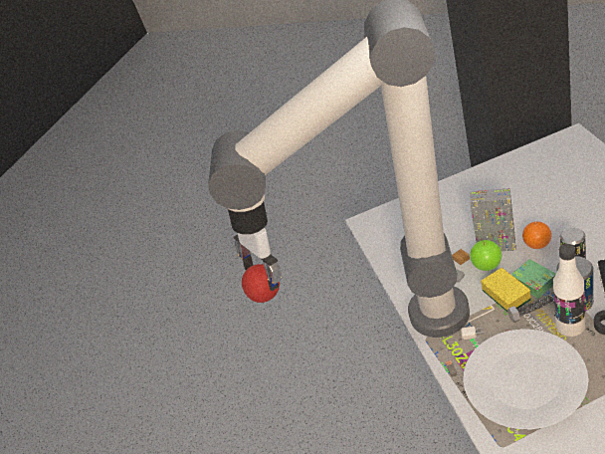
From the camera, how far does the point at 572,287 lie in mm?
1405

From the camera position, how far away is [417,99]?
1231 mm

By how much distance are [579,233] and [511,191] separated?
0.378 metres

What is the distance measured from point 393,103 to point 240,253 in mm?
502

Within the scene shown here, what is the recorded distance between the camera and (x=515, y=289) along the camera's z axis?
5.214 feet

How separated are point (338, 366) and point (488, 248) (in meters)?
1.102

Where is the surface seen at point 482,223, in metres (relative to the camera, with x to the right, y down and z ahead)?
(0.428, -0.008, 1.688)

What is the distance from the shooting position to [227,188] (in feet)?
4.375

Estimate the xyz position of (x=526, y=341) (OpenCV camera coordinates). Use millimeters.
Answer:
(479, 245, 1505)

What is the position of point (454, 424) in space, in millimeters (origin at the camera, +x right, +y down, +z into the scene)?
(494, 644, 2308)

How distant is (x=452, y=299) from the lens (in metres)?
1.577

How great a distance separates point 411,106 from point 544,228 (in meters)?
0.621

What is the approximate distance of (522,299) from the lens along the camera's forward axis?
1.581 metres

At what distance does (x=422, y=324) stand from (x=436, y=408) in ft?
2.928

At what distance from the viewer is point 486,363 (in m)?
1.495

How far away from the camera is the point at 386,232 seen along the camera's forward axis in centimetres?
190.3

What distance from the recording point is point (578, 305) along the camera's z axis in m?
1.436

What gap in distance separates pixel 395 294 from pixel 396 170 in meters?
0.464
